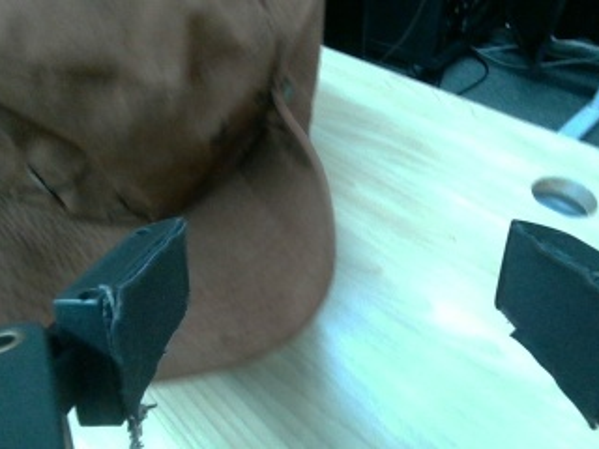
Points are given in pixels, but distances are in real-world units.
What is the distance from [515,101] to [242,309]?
5.263 feet

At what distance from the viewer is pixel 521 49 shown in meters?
1.721

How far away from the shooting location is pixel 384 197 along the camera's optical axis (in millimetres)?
348

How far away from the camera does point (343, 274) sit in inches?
11.68

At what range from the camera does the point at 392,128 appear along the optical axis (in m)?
0.417

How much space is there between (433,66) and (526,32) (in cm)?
43.5

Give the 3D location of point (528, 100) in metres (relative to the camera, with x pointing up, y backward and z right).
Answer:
(0.472, -1.524, 0.868)

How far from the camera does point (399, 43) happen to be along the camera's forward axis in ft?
5.066

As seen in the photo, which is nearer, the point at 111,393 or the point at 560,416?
the point at 111,393

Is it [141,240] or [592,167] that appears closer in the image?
[141,240]

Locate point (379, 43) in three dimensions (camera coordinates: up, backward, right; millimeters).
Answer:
(709, -1588, 313)

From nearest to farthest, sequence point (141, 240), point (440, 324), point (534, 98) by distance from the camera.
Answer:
1. point (141, 240)
2. point (440, 324)
3. point (534, 98)

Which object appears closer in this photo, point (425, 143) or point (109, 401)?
point (109, 401)

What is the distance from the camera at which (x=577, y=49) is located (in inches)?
65.30

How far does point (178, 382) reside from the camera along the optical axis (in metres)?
0.250

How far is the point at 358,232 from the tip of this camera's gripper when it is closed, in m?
0.214

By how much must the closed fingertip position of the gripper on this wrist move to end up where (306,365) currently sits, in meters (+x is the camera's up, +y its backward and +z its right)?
(-0.081, -0.140, -0.006)

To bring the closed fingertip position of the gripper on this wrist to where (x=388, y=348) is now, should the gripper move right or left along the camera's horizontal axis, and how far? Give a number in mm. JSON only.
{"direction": "right", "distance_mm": 46}

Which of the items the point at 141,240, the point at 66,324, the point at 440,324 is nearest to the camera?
the point at 66,324

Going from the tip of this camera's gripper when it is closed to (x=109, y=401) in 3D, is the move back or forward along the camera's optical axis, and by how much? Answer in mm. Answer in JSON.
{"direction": "back", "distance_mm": 43}

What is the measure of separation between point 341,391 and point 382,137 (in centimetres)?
25.6

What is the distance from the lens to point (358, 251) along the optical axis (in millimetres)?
310

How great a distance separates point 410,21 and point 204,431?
1575 mm

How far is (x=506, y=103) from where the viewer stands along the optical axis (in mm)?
1514

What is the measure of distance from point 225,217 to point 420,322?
15.9cm

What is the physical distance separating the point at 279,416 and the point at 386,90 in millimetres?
370

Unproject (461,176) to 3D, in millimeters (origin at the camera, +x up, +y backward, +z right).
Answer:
(42, -360, 144)
